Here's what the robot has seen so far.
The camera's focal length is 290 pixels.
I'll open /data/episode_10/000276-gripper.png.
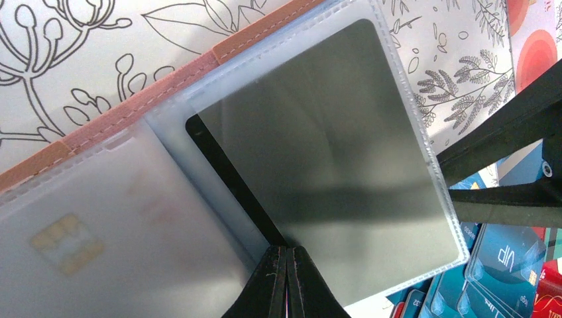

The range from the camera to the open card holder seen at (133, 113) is 7.4 cm.
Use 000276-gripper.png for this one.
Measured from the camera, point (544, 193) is 11.3 cm away.
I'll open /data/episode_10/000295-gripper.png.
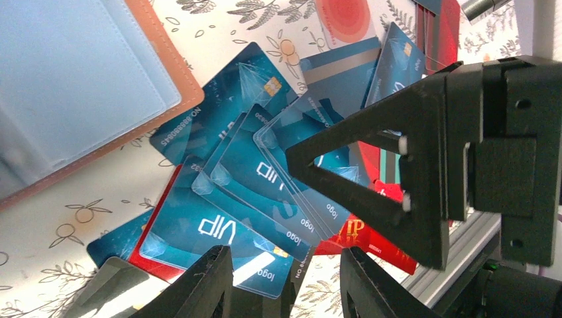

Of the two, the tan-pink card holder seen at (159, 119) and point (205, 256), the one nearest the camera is point (205, 256).
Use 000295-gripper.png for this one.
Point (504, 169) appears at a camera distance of 9.1 cm.
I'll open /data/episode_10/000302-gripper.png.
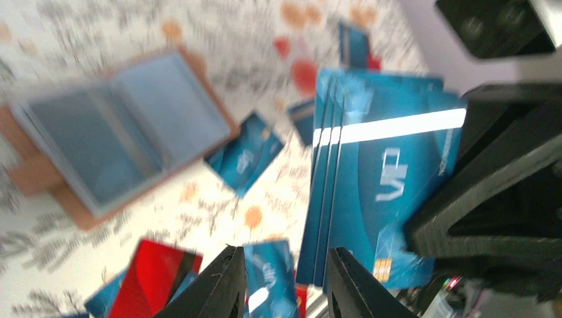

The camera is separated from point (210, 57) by 30.3 cm.
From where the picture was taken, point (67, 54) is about 23.0 cm away.
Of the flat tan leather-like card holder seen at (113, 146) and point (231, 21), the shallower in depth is the flat tan leather-like card holder seen at (113, 146).
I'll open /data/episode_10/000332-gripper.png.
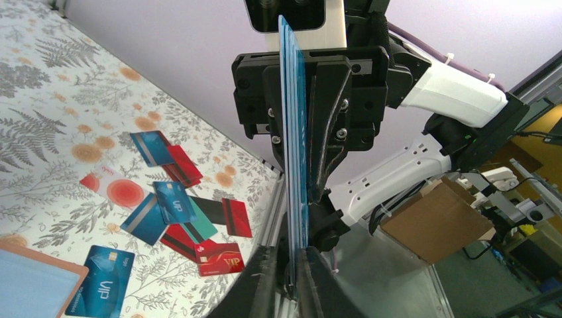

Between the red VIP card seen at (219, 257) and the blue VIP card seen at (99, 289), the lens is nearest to the blue VIP card.
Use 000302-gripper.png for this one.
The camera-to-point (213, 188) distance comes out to 27.0 cm.
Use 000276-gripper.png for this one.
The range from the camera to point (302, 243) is 9.3 cm.
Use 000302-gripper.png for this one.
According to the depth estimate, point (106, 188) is 21.0 cm from the camera.
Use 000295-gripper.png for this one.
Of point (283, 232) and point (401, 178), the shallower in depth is point (401, 178).
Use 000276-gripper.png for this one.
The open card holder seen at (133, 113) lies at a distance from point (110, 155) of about 1.6 cm.
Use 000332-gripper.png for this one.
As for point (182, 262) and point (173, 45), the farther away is point (173, 45).
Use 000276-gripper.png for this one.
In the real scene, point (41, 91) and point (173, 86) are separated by 2.9 cm, point to point.
